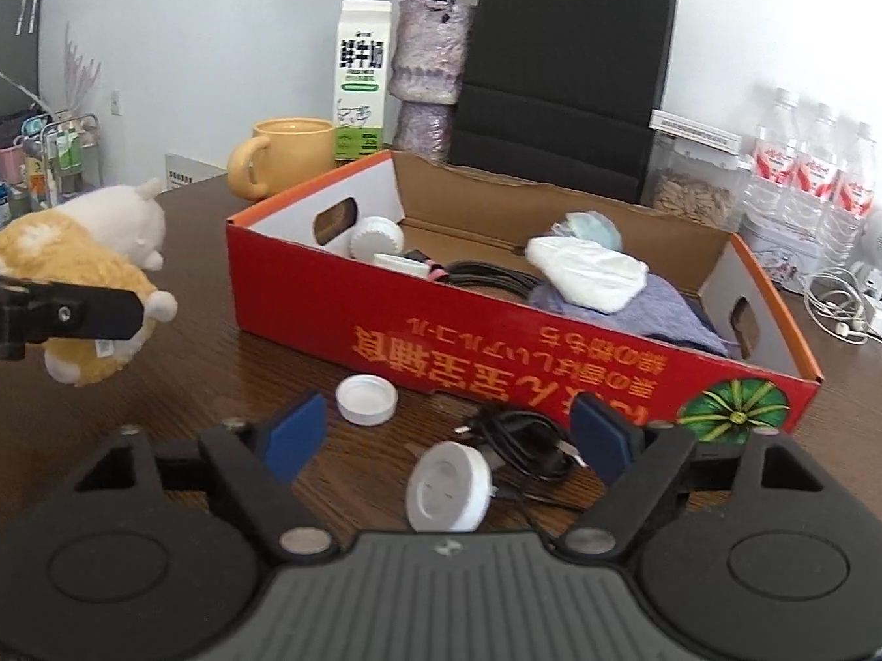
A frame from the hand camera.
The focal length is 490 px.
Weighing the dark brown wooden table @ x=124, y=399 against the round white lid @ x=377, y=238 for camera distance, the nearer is the dark brown wooden table.
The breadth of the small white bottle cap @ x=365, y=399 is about 3.1 cm.
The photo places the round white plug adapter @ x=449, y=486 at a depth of 17.3 cm.
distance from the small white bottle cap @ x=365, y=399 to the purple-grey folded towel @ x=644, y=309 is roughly 15.6 cm
